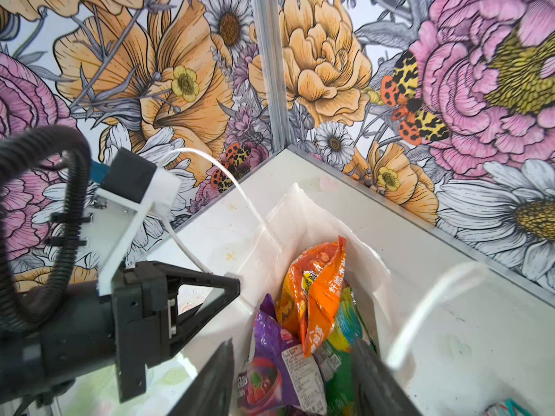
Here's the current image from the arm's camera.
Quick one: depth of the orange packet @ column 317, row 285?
0.24 meters.
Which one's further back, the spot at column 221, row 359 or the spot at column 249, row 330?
The spot at column 249, row 330.
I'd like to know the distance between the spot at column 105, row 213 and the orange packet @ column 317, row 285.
0.19 meters.
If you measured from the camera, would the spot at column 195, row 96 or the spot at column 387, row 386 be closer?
The spot at column 387, row 386.
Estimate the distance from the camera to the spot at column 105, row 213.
0.16 meters.
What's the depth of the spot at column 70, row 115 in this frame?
0.41 meters.
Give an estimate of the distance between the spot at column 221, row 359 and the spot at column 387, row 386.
0.05 meters.
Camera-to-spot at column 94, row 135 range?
0.44 meters.
